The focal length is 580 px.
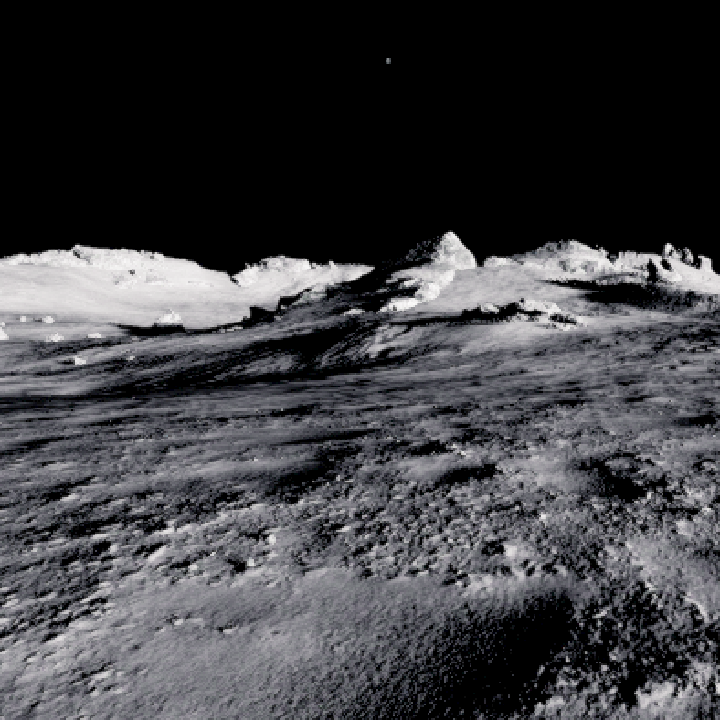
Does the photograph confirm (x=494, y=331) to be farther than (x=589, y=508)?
Yes

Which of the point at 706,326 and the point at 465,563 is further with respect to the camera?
the point at 706,326

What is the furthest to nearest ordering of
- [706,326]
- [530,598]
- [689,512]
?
[706,326] → [689,512] → [530,598]

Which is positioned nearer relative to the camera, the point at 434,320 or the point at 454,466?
the point at 454,466

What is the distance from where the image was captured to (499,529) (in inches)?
118

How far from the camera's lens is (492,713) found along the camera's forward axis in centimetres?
156

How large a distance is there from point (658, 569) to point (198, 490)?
2.73m

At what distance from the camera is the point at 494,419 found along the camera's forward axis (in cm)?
687

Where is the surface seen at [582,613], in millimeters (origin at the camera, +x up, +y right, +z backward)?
(-928, 818, -2077)

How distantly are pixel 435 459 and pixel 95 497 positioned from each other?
2.35m

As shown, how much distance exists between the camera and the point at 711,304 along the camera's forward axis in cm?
5110

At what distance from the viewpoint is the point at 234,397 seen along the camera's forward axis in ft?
35.5

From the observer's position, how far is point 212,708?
167 centimetres

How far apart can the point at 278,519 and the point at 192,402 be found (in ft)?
22.3

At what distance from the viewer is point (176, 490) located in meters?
3.91

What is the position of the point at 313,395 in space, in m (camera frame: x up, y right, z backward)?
(-0.66, -0.80, -11.03)

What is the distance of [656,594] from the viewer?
7.19 ft

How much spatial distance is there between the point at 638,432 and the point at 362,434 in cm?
281

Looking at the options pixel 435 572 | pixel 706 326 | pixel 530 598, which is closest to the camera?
pixel 530 598

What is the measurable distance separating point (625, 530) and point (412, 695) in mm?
1745

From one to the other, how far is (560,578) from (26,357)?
52.7 m

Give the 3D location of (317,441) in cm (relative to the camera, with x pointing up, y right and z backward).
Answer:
(-76, -37, -557)

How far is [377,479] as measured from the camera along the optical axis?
13.3ft
